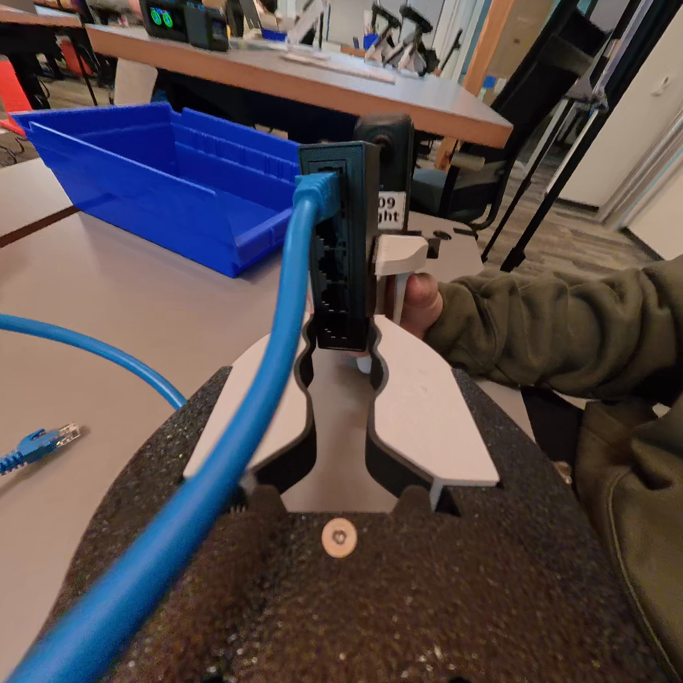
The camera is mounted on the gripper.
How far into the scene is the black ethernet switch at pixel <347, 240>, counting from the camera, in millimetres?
Roughly 111 mm.
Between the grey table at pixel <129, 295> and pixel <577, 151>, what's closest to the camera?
The grey table at pixel <129, 295> is in front.
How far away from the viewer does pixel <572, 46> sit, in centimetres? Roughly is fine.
Somewhere near 76 cm.
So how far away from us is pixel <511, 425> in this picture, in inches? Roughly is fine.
3 in or so.
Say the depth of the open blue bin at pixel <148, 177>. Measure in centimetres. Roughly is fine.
That's 28 cm.
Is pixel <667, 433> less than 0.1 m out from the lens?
nope
